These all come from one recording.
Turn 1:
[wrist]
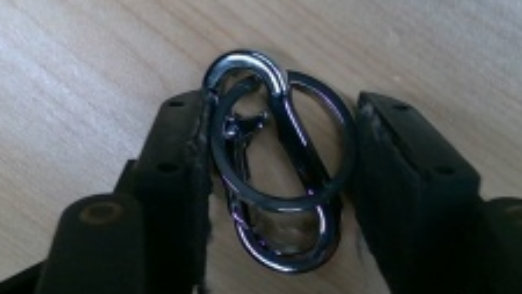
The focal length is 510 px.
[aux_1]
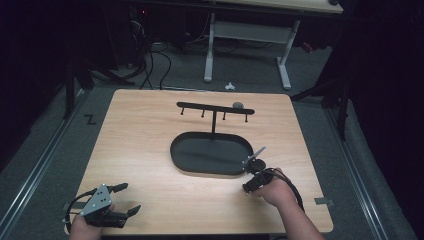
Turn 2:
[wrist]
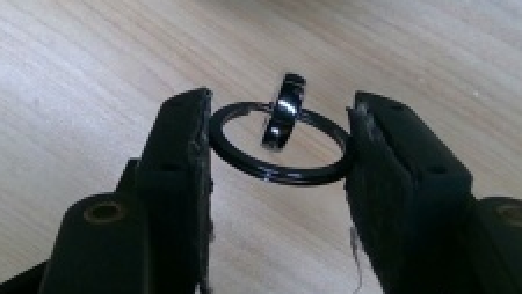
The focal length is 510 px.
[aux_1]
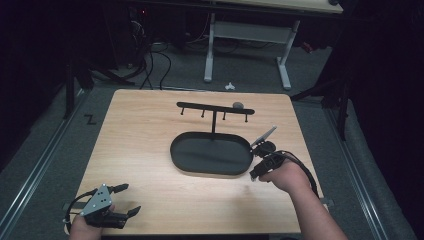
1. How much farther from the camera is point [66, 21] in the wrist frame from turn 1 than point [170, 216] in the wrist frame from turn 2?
33 mm
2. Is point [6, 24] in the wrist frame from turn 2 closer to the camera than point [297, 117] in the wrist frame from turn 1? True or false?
false
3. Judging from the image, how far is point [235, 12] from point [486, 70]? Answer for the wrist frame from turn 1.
54 mm
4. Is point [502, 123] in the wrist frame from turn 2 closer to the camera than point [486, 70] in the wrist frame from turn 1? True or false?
false
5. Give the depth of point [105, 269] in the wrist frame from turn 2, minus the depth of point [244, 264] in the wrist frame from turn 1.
-55 mm
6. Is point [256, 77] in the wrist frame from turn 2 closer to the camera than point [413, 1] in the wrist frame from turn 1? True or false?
false
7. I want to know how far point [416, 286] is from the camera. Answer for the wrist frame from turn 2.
79 mm
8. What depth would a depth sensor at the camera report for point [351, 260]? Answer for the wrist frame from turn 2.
196 mm
